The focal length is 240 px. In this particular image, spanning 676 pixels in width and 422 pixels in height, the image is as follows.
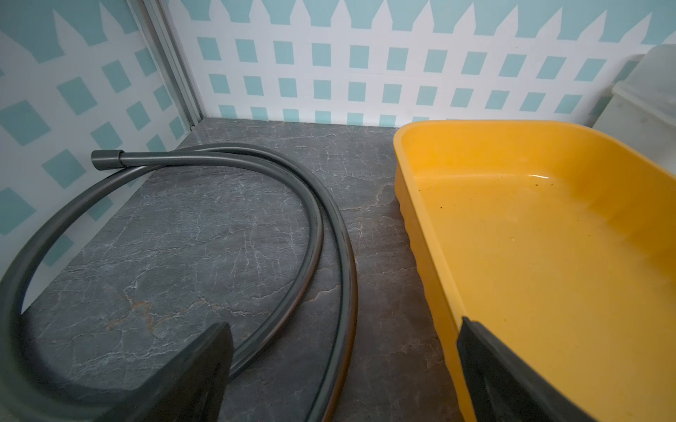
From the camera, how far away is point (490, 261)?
0.739 feet

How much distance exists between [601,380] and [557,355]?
26 millimetres

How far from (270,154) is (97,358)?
0.23m

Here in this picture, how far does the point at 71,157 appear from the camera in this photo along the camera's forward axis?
26.0cm

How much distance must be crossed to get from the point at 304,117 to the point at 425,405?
41.8cm

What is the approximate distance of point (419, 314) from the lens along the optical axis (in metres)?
0.19

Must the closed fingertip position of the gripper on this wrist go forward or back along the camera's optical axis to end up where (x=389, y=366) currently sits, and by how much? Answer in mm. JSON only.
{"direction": "forward", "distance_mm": 73}

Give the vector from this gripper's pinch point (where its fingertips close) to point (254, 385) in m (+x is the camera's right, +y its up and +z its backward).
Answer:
(-0.059, -0.064, -0.064)

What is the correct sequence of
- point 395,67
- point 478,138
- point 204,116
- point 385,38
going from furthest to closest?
point 204,116, point 395,67, point 385,38, point 478,138

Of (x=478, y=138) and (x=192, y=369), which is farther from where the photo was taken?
(x=478, y=138)

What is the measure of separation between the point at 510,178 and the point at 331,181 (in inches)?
9.14

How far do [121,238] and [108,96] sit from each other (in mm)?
188

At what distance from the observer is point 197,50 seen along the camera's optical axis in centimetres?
37.7

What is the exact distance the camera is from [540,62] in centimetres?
36.5

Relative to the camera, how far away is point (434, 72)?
0.38 meters

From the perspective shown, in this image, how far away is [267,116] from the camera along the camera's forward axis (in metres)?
0.44

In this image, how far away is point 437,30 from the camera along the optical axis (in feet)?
1.14

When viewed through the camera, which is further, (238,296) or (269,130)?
(269,130)

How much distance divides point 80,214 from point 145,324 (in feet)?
0.53

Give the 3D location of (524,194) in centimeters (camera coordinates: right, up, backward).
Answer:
(22.5, 1.2, -29.0)

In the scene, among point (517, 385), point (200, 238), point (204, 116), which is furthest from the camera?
point (204, 116)

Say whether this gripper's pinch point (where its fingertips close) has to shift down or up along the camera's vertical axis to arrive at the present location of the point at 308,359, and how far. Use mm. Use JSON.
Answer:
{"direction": "down", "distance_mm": 54}

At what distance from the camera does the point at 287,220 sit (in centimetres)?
25.6

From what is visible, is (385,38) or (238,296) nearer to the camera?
(238,296)

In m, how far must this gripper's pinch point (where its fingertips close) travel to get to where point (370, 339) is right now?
0.10

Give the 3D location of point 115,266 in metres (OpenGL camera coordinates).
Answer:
(-0.206, -0.052, -0.215)

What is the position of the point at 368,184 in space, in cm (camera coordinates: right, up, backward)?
(3.5, 2.5, -30.2)
